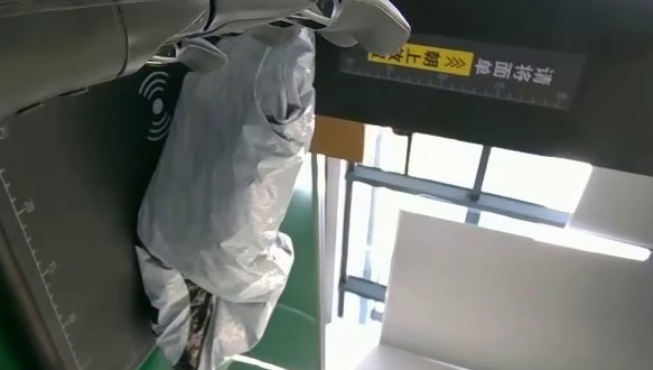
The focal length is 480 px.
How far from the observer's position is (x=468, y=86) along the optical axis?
1.443ft

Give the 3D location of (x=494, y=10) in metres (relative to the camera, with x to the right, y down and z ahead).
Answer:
(0.137, -0.143, 0.402)

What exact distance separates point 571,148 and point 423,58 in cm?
15.1

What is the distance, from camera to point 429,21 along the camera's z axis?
0.420 meters

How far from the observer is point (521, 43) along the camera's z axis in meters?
0.408

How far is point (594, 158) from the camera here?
441mm

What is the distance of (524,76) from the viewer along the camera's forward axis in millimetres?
422

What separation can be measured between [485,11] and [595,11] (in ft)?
0.259

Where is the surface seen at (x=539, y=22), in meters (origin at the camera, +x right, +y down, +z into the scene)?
(0.170, -0.131, 0.397)

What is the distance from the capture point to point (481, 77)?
0.433m

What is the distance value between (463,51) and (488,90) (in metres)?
0.042

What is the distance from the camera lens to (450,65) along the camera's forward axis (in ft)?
1.427

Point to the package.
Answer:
(226,196)

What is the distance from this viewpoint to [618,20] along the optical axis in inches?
15.03

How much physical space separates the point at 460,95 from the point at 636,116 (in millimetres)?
138
